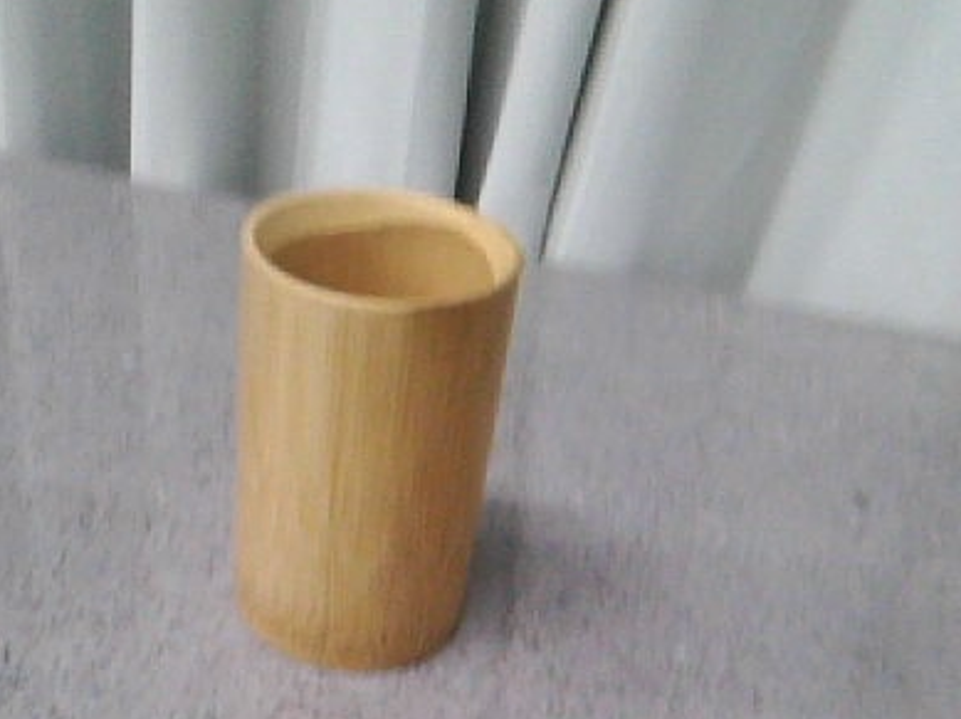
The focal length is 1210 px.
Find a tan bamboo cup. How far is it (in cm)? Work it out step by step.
Position in the image: (396, 507)
Opposite edges: (370, 669), (384, 192)
Size in the image = √((384 - 370)² + (669 - 192)²) = 477 px
Physical size ≈ 14.9 cm
Depth = focal length × physical size / size in the image = 1210 × 14.9 / 477 = 37.8 cm
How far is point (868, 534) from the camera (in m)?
0.495
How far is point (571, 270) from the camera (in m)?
0.669
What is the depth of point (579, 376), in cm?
57.4
